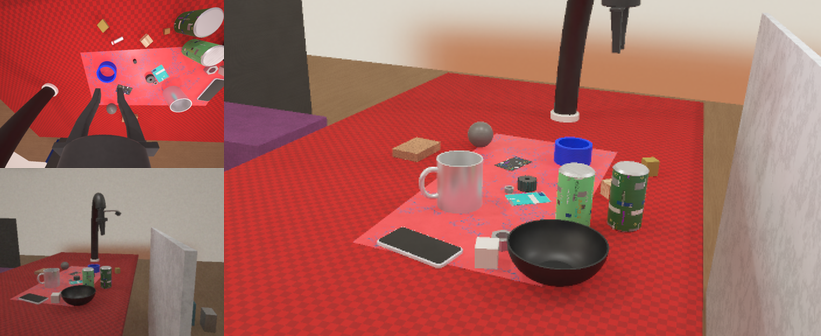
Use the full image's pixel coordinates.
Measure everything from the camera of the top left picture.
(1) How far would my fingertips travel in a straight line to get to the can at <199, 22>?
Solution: 29.7 cm
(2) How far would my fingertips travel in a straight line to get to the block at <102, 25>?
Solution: 27.3 cm
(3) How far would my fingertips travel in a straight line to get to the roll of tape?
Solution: 30.6 cm
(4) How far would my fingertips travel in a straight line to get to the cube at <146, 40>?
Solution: 28.7 cm
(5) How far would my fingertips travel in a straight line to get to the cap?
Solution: 28.3 cm
